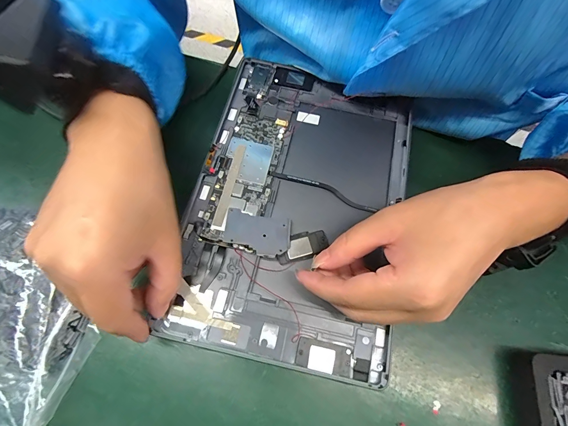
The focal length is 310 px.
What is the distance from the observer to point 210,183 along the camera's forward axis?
251 mm

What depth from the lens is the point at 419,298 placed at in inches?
6.15

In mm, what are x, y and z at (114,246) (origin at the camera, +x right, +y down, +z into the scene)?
(-86, 17, 155)

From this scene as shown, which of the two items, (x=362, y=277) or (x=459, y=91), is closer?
(x=362, y=277)

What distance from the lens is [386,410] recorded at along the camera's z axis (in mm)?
219

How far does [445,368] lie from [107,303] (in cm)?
23.4

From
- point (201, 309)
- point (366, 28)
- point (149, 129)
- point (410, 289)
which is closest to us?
point (410, 289)

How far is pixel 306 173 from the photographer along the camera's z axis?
26.7cm

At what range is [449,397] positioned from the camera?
0.726 ft

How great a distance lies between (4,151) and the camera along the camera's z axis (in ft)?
0.929

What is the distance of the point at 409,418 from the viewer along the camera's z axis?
0.217 metres

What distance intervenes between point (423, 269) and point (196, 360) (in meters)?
0.172

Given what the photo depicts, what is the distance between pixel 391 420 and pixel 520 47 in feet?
0.873

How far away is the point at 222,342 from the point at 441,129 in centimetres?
27.0

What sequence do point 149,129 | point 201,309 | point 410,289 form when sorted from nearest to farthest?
1. point 410,289
2. point 149,129
3. point 201,309

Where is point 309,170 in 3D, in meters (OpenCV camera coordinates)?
(0.022, -0.038, 0.270)

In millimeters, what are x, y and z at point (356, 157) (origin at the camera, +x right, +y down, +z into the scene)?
(67, -52, 283)

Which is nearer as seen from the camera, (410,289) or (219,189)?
(410,289)

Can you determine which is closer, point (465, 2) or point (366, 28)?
point (465, 2)

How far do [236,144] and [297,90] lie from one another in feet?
0.268

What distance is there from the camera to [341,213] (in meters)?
0.246

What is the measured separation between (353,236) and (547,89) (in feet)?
0.644

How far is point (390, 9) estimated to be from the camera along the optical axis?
22.6 cm
